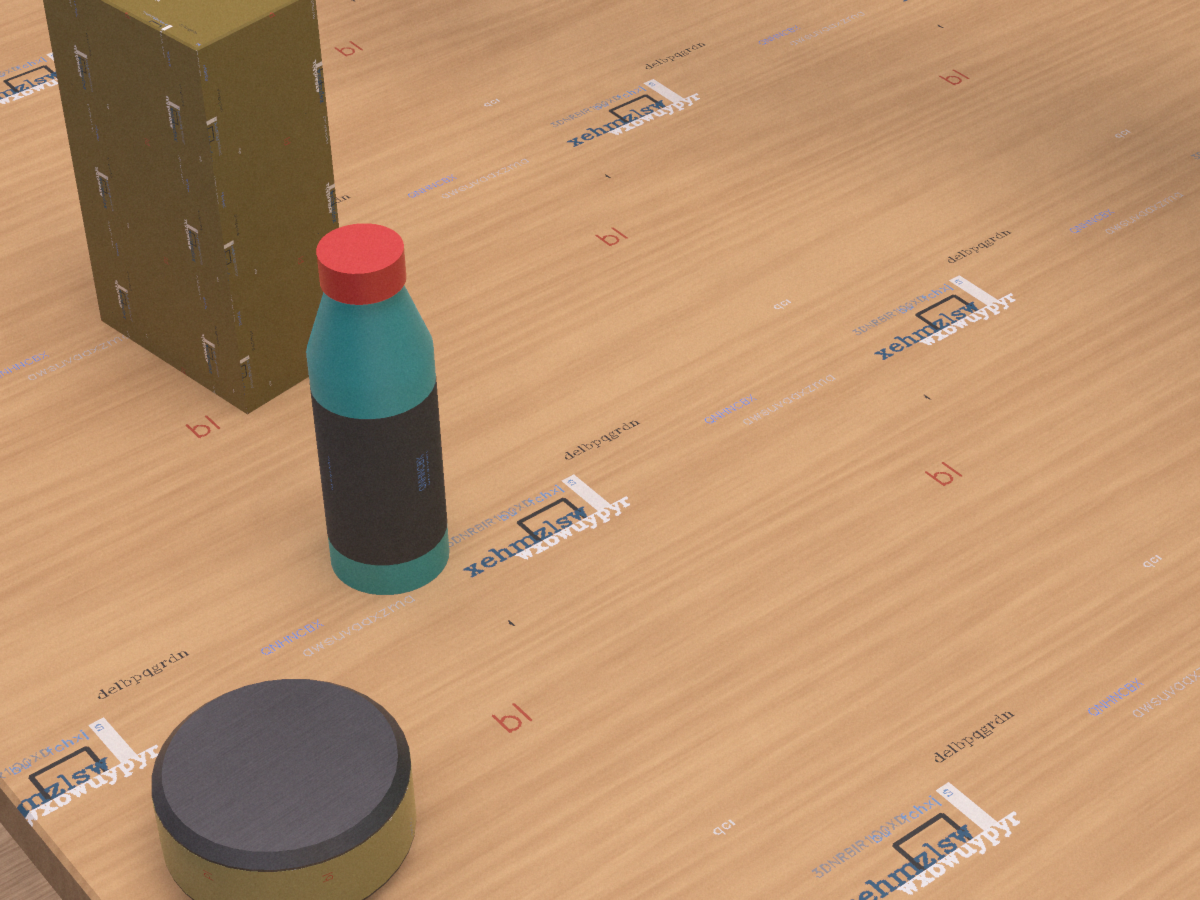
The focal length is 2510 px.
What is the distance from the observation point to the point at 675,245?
43.32 inches

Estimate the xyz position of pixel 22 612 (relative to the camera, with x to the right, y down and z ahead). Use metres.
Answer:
(-0.214, 0.060, 0.927)

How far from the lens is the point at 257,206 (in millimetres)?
965

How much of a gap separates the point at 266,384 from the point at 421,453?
0.140m

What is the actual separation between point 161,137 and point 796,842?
361 mm

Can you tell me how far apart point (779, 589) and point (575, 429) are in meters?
0.122

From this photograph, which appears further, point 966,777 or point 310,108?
point 310,108

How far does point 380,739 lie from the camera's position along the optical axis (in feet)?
2.709

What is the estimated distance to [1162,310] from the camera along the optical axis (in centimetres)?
105.7

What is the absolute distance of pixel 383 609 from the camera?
92.5 cm

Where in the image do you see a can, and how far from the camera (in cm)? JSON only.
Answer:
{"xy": [285, 795], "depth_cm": 80.7}

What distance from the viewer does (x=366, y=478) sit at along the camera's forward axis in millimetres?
894

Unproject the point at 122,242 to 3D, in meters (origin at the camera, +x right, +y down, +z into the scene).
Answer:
(-0.194, -0.084, 1.017)

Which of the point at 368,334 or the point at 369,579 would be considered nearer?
the point at 368,334

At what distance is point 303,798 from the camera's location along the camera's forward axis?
2.645 ft

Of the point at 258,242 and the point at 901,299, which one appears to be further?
the point at 901,299

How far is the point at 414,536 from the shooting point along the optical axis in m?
0.916

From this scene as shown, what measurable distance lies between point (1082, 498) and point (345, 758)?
317 millimetres
